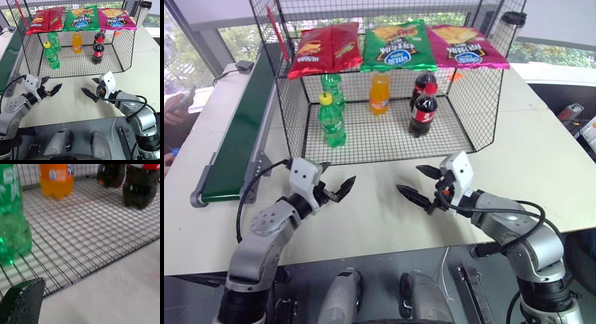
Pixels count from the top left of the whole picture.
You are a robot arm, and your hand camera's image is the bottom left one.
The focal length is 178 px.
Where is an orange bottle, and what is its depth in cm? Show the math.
Position in the image: (56, 178)
Endpoints: (40, 180), (73, 180)
Apparent size = 73 − 40 = 33 px
Real size ≈ 5.8 cm
Distance = focal length × real size ÷ apparent size = 178 × 5.8 ÷ 33 = 31.3 cm
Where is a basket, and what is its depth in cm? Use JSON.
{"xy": [94, 233], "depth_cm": 25.4}
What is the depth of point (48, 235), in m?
0.243
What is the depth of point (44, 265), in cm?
20.0
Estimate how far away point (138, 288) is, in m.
0.183
